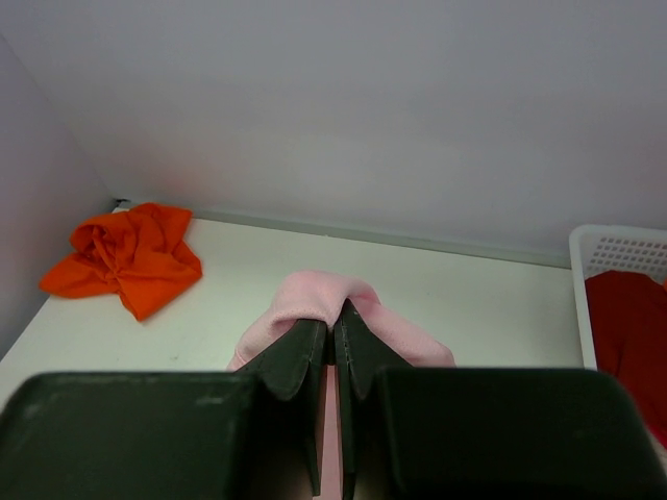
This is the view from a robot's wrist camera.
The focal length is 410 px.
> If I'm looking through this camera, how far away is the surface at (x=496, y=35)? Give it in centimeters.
The surface at (x=496, y=35) sits about 46.3cm away.
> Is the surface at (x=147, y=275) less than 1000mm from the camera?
yes
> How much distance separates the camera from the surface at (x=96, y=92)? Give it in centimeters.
That's 67.0cm.
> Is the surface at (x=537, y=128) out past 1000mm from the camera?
no
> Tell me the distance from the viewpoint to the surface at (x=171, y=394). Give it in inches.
The surface at (x=171, y=394) sits about 1.3in away.
